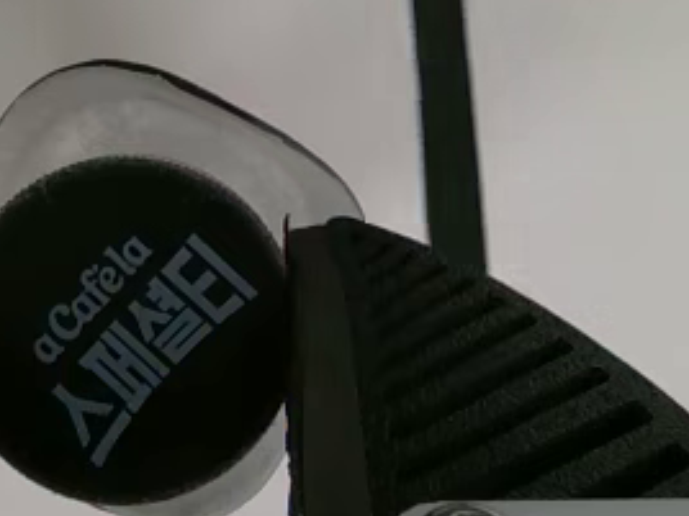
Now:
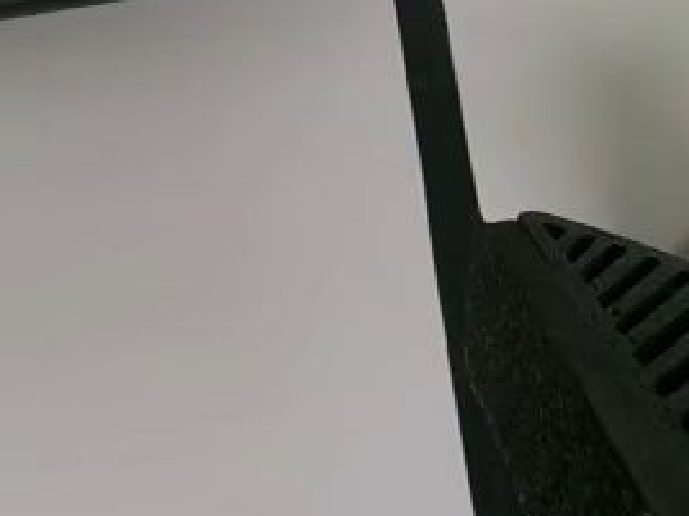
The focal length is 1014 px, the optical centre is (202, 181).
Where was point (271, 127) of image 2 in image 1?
[253, 19]
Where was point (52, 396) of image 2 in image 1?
hidden
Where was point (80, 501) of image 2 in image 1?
hidden
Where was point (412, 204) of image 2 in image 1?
[402, 114]
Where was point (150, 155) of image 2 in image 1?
[117, 43]
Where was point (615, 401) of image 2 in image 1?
on the gripper
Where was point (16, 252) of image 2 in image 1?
out of view
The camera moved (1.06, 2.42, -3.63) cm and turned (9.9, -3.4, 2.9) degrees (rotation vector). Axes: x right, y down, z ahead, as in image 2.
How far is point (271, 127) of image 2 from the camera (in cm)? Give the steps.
Same point in image 1: (253, 19)
Lens distortion: small
Corrected for the turn = (253, 19) rotated by (-9.9, 3.4, -2.9) degrees = (309, 191)
Disparity in y = 191 - 127 = 64 px
Pixels from centre = 191 - 181 = 10 px
Depth = (focal length * move down - pixels from centre * move ahead) / disparity = (1014 * 2.42 - 10 * (-3.63)) / 64 = (2453.88 - (-36.3)) / 64 = 2490.18 / 64 = 38.9 cm
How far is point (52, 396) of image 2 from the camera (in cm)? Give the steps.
Same point in image 1: hidden, so can't triangulate
Depth by eye ≈ 36.1 cm
